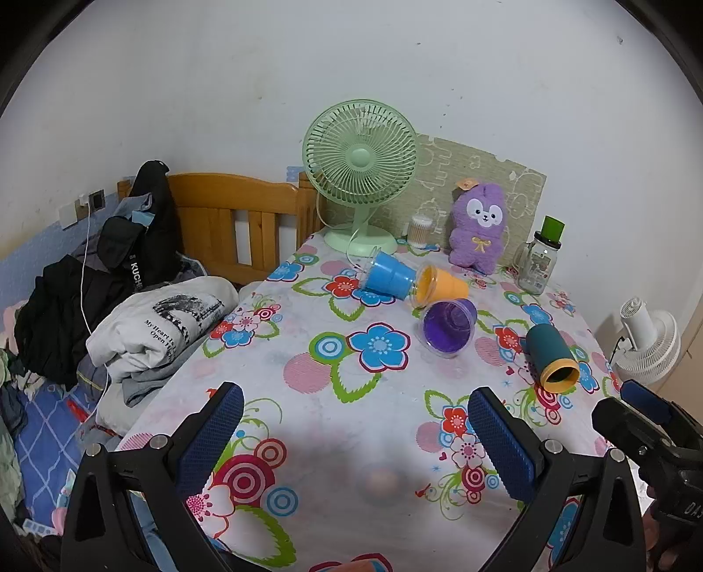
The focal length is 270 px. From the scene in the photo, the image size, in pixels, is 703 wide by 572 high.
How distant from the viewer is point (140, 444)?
183mm

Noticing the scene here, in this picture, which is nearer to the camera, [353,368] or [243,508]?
[243,508]

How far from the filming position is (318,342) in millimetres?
353

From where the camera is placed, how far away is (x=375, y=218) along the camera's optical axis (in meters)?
0.71

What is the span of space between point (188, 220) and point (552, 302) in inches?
44.84

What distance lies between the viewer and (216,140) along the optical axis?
2.135 ft

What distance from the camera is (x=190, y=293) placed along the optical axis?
55.8 cm

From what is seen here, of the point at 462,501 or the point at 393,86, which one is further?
the point at 393,86

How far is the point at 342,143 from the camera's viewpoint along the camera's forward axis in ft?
1.38

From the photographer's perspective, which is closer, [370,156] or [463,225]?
[370,156]

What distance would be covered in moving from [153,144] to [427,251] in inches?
41.94

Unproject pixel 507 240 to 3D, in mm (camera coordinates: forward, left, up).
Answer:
(643, -421, 183)

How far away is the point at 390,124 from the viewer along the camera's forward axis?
400mm

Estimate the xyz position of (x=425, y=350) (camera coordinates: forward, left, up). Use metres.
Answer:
(0.362, -0.099, -0.059)

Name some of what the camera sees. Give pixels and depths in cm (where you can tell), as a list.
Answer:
- white fan [648, 343]
- floral tablecloth [333, 386]: 29.6 cm
- green desk fan [360, 176]: 45.0 cm
- blue cup [389, 275]: 43.0 cm
- cotton-swab jar [420, 229]: 64.2 cm
- purple plush toy [478, 229]: 55.8 cm

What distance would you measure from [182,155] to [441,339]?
975 millimetres

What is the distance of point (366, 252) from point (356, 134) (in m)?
0.26

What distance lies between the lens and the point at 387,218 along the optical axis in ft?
2.29
